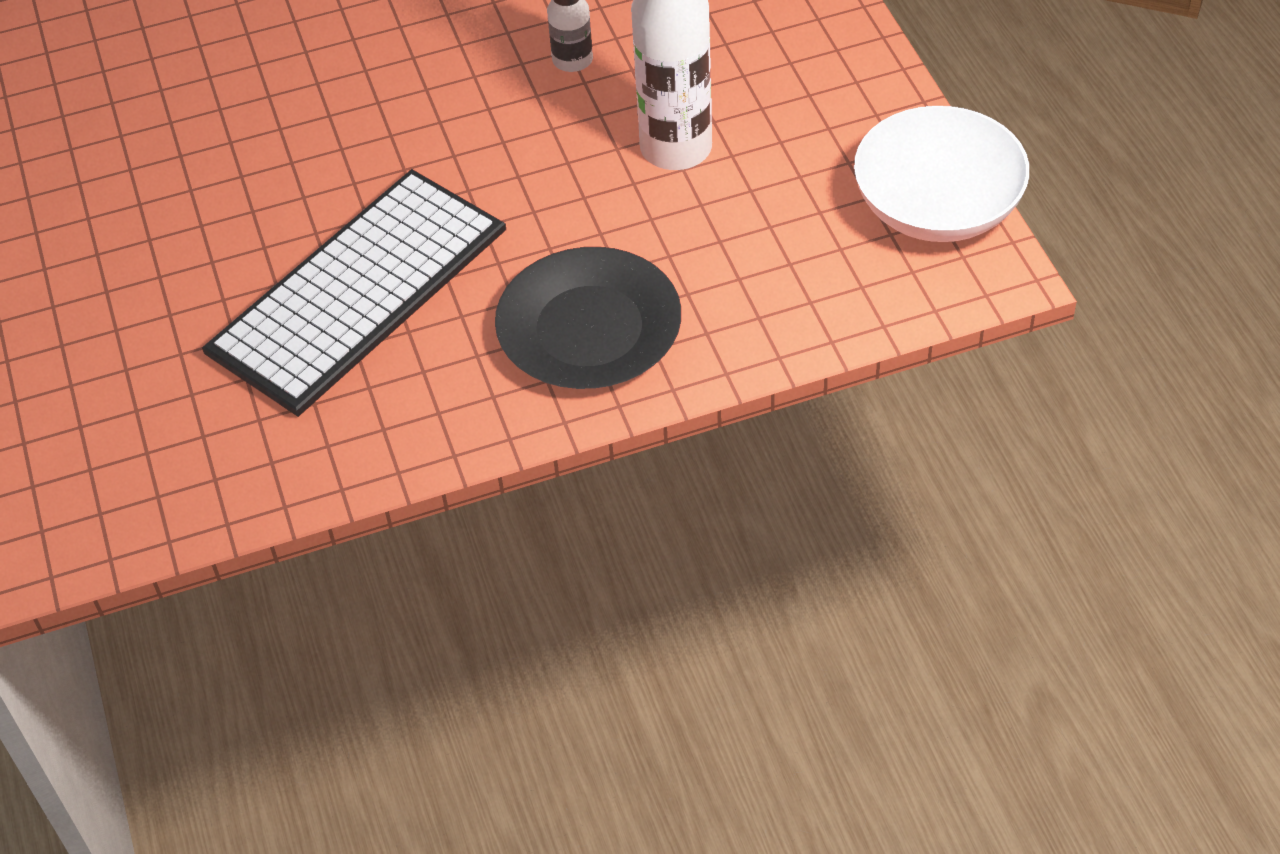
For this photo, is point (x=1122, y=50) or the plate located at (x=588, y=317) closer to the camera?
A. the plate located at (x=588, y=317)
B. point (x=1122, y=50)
A
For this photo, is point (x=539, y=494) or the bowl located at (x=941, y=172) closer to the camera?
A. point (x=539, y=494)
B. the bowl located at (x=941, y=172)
B
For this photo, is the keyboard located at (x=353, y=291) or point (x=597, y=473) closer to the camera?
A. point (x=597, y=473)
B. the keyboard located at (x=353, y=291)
B
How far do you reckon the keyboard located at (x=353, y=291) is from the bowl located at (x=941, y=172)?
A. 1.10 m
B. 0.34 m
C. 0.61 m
C
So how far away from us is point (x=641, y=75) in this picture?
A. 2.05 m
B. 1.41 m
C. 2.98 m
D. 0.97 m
A
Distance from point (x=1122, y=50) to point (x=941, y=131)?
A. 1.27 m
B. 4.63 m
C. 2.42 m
A
